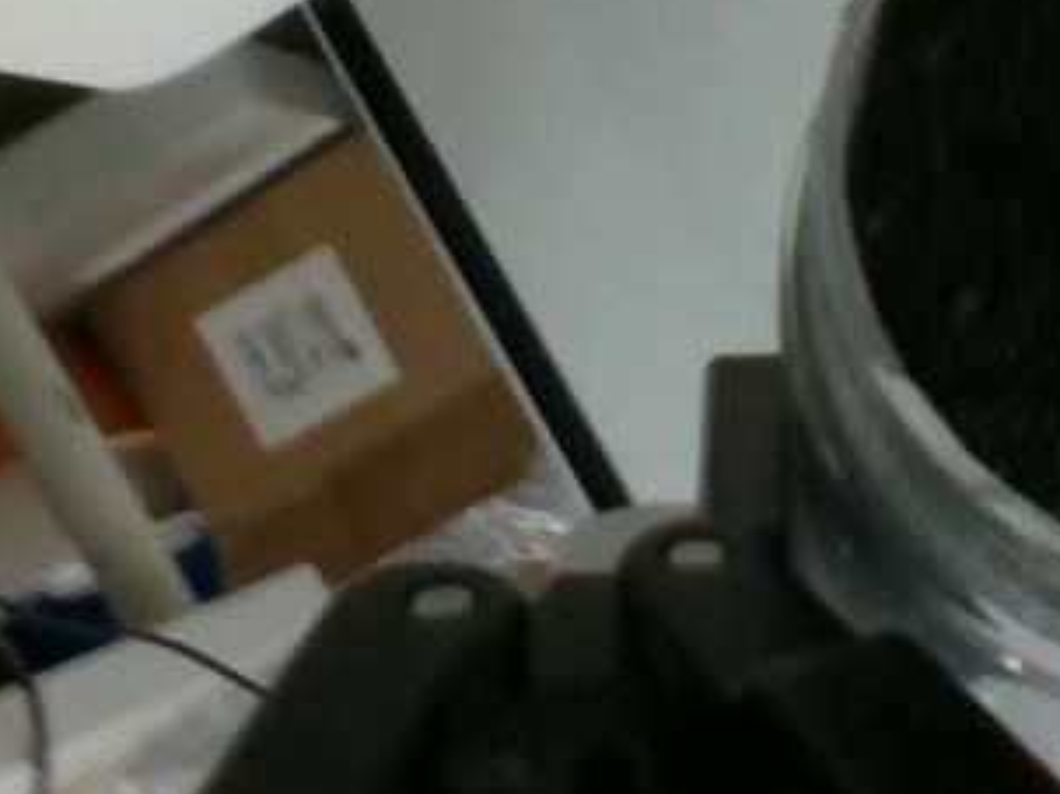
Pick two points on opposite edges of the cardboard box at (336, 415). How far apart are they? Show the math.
Physical size ≈ 22.6 cm
Edge pixels: (224, 217), (405, 537)
Size in pixels = √((405 − 224)² + (537 − 217)²) = 368 px
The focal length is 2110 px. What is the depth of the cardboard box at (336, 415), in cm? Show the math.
Distance from the camera = focal length × physical size / size in pixels = 2110 × 22.6 / 368 = 129.6 cm
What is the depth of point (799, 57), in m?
0.934
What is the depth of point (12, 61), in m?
0.710
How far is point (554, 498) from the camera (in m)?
1.291
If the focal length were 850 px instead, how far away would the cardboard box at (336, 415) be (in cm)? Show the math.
Distance from the camera = focal length × physical size / size in pixels = 850 × 22.6 / 368 = 52.2 cm
